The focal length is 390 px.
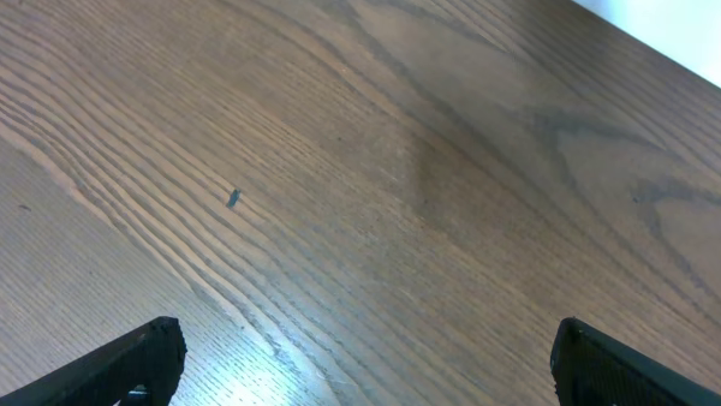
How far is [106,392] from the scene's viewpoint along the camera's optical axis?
7.3cm

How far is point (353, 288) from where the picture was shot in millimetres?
286

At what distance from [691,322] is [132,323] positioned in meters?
0.404

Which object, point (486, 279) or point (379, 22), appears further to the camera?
point (379, 22)

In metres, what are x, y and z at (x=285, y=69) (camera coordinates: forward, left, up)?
(0.312, 0.060, 0.107)

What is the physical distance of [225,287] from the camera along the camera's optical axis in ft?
0.952

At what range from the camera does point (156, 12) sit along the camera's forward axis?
324 mm

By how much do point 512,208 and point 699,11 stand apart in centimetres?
17.1

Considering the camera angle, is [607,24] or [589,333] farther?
[607,24]

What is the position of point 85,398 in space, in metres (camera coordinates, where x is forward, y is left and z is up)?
(0.068, 0.048, -0.034)

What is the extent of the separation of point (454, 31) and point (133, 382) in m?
0.311

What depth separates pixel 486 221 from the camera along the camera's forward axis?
28.7 centimetres

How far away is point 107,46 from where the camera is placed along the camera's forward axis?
0.322m

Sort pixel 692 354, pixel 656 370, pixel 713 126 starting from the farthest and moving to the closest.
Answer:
pixel 713 126 > pixel 692 354 > pixel 656 370

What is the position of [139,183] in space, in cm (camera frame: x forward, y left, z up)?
(30.5, 17.3, 1.6)

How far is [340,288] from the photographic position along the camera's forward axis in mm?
286

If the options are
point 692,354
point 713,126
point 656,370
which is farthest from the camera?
point 713,126

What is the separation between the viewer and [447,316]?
11.01 inches

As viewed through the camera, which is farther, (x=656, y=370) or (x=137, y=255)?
(x=137, y=255)

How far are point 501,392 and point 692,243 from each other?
175 mm

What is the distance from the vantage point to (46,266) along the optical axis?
299 mm

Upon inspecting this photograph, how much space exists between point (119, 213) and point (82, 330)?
0.300ft

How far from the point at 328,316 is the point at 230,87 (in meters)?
0.195
